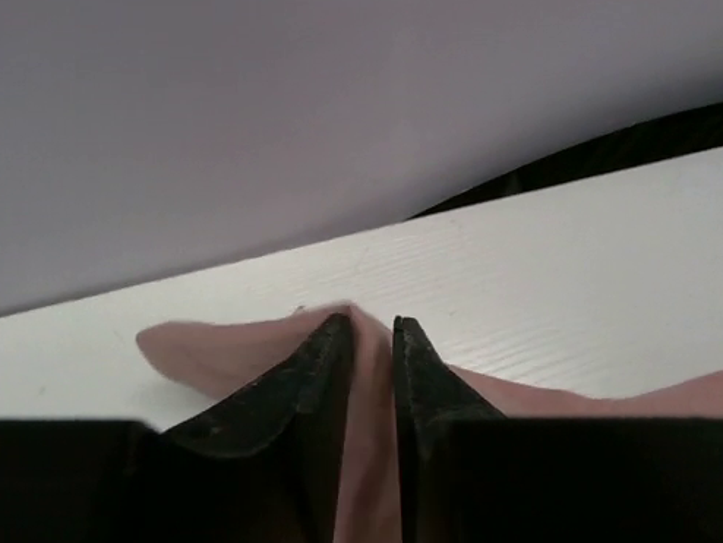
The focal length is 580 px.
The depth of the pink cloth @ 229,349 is 11.5in.
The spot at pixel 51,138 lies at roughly 8.5in from the camera.
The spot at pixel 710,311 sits 12.3in from the camera.
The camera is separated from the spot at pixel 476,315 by 12.2in.
